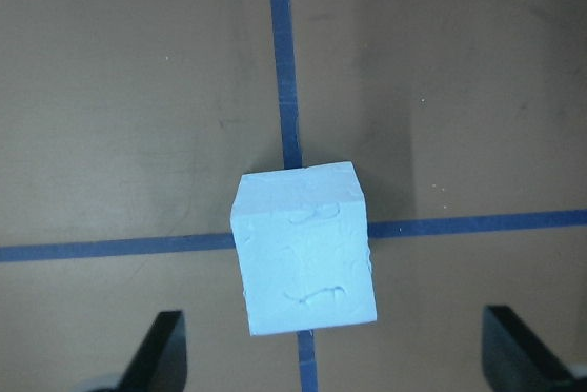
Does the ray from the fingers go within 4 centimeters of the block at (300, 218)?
Yes
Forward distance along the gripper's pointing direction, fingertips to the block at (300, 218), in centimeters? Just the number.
5.5
